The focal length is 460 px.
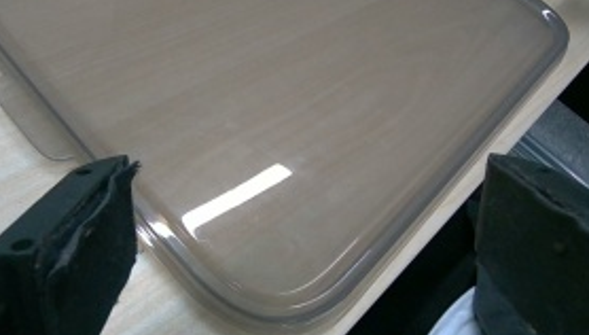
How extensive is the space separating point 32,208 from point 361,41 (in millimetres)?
212

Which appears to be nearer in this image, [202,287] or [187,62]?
[202,287]

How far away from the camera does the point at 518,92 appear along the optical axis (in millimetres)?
273

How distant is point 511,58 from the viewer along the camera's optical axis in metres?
0.29

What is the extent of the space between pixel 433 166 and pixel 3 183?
0.17 metres

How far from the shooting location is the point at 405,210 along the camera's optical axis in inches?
7.69

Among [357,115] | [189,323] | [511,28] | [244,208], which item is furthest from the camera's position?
[511,28]

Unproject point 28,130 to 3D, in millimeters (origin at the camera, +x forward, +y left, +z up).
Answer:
(159, 95, 13)

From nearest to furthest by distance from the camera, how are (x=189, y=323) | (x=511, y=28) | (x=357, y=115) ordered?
(x=189, y=323) → (x=357, y=115) → (x=511, y=28)

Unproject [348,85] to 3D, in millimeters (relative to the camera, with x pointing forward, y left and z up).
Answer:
(228, -26, 41)

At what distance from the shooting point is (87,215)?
7.5cm

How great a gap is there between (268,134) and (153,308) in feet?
0.28

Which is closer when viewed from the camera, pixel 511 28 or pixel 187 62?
pixel 187 62

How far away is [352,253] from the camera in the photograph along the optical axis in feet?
0.57

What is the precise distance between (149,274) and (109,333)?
21 millimetres

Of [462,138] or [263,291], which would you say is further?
[462,138]

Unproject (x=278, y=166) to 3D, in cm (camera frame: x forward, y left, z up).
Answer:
(18.6, 0.7, 0.1)

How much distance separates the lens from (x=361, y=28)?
260mm

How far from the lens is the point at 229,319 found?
146mm

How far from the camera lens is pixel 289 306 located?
15.5 centimetres

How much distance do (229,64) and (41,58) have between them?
3.10 inches

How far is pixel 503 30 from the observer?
312 millimetres

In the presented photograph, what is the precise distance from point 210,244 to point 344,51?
0.438 ft
